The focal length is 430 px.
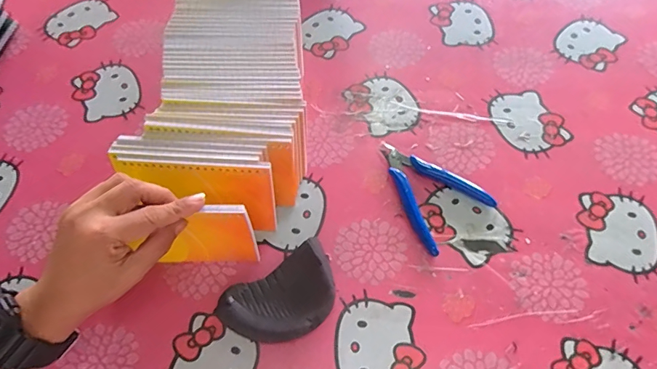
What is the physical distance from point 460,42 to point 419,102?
110 millimetres

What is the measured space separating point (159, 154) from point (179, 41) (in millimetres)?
131

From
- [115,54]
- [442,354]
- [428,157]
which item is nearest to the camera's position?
[442,354]

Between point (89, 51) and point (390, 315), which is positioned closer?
point (390, 315)

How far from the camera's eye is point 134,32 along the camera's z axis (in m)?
0.532

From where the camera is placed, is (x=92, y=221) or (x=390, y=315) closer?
(x=92, y=221)

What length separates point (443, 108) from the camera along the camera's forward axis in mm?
476

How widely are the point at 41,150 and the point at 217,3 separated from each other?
0.813 feet

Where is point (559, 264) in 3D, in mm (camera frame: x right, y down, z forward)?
(214, 74, 393)

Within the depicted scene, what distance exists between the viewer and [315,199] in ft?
1.401

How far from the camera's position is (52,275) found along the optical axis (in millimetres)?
293

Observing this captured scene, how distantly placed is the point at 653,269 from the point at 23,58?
722 mm

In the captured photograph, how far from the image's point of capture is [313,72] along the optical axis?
1.653 ft

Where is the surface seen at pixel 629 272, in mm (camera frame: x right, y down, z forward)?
(275, 81, 388)

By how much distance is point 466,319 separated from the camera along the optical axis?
14.66 inches

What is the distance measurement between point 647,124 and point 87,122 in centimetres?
61.3

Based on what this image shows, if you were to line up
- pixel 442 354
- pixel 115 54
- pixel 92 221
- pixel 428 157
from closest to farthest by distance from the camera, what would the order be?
pixel 92 221
pixel 442 354
pixel 428 157
pixel 115 54

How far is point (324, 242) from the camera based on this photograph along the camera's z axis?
40.5 cm

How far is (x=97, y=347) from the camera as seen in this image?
1.200 ft

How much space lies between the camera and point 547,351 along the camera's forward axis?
1.182ft

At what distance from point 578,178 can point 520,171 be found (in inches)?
2.30

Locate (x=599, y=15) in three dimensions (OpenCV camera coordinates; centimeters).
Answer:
(34.5, -21.6, 54.2)

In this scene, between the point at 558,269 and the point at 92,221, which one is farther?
the point at 558,269
